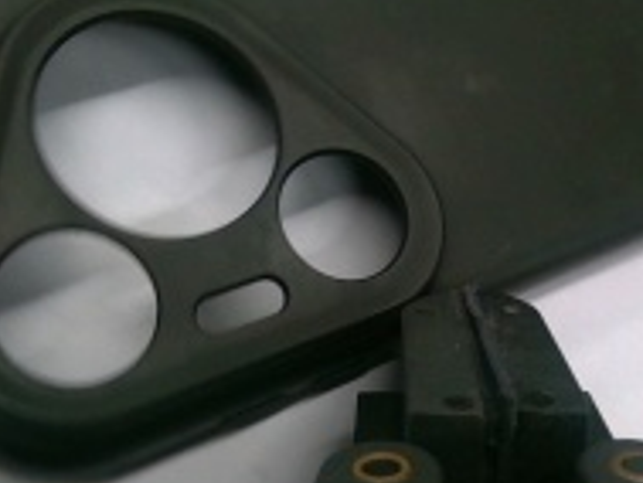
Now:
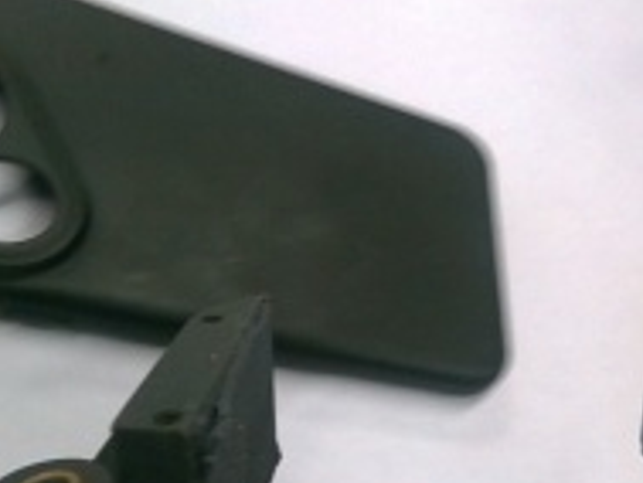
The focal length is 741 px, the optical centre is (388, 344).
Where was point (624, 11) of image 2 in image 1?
out of view
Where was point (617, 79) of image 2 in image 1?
out of view
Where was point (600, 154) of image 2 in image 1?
out of view
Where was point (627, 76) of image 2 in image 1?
out of view
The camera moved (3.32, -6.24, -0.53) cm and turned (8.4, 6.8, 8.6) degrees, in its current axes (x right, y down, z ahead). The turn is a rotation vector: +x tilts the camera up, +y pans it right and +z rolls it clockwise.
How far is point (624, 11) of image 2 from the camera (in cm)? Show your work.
Match in image 1: out of view, so can't triangulate
Estimated depth ≈ 29.1 cm
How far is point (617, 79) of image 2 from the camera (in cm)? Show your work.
Match in image 1: out of view, so can't triangulate
Estimated depth ≈ 26.8 cm
